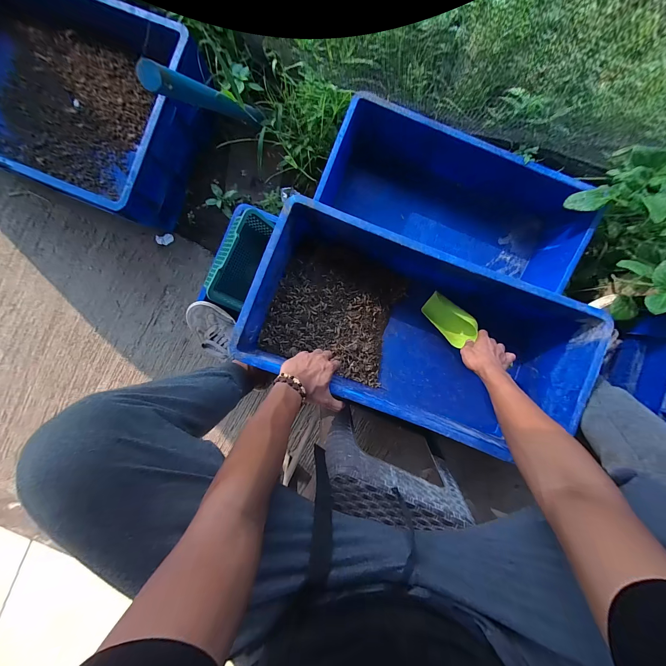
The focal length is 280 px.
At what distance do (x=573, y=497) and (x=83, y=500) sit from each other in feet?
1.55

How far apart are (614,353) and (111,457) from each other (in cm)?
102.0

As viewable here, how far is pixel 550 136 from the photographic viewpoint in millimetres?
691

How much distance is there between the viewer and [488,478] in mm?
945

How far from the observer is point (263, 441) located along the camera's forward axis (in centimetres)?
31.3

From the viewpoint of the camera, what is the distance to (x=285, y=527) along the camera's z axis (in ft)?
1.11

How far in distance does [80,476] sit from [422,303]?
0.67m

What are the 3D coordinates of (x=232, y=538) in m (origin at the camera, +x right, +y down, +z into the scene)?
(-0.079, 0.161, 0.222)

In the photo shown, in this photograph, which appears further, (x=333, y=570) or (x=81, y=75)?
(x=81, y=75)

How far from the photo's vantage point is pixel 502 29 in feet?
2.18

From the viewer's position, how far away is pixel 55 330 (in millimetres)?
925

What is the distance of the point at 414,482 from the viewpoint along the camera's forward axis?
504 millimetres

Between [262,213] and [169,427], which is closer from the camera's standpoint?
[169,427]

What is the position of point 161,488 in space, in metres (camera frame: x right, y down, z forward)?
(-0.172, 0.156, 0.282)

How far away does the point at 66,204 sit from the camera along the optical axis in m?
0.89

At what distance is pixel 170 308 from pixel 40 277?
465mm

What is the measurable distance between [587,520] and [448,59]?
99.7cm

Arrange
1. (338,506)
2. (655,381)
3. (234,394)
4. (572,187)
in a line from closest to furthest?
(338,506) → (234,394) → (655,381) → (572,187)

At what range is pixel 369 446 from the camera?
3.024ft

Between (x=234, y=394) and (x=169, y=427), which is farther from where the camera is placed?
(x=234, y=394)

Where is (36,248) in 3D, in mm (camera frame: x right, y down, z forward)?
(-964, -276, 918)

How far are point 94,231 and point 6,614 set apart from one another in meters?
1.24

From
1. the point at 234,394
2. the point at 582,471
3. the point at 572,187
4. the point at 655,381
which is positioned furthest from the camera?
the point at 572,187
